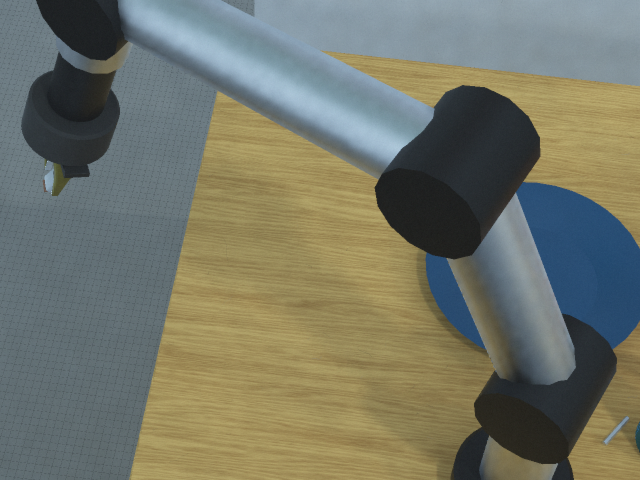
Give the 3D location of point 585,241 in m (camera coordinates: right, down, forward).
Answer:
(0.274, 0.002, 1.306)

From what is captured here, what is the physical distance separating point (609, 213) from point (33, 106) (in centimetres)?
59.4

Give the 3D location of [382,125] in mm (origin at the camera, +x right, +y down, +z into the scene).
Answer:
(43, -78, 862)

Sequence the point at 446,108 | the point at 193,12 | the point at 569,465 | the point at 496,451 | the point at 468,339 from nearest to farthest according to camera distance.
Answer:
1. the point at 446,108
2. the point at 193,12
3. the point at 496,451
4. the point at 569,465
5. the point at 468,339

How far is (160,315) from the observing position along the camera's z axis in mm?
2106

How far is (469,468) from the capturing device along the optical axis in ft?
3.677

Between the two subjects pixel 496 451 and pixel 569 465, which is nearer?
pixel 496 451

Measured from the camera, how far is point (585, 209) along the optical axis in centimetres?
131.9

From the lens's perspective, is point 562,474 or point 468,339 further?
point 468,339

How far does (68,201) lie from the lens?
2.238 metres

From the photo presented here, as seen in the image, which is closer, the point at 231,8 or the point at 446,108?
the point at 446,108

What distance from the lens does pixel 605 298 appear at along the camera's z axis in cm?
126.6

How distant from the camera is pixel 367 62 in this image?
1454 millimetres

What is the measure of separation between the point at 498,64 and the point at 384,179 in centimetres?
101.3

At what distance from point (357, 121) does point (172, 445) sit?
1.406 ft

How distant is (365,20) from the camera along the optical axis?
1.772m

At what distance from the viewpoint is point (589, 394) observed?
0.966m

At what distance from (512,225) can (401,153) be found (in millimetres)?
95

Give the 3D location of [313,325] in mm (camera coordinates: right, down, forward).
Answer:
(-6, 84, 1243)

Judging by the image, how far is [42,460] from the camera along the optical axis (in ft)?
6.380

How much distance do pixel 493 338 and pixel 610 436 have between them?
1.013ft

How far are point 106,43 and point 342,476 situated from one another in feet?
1.449

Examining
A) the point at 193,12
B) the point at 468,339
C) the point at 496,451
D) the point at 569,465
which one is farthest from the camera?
the point at 468,339
